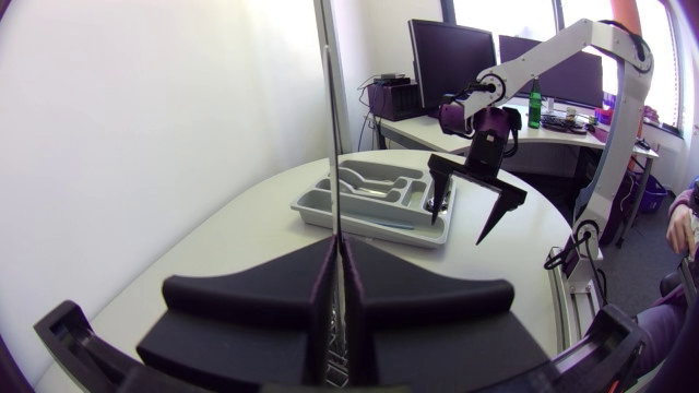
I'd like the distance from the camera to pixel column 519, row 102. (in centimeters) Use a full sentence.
Pixel column 519, row 102 is at a depth of 154.7cm.
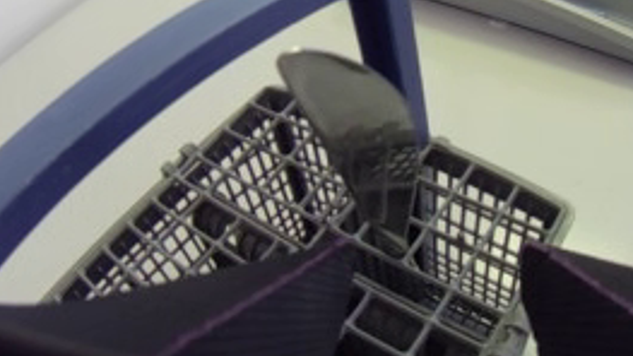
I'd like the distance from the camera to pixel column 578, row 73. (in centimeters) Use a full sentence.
Pixel column 578, row 73 is at a depth of 39.3cm.
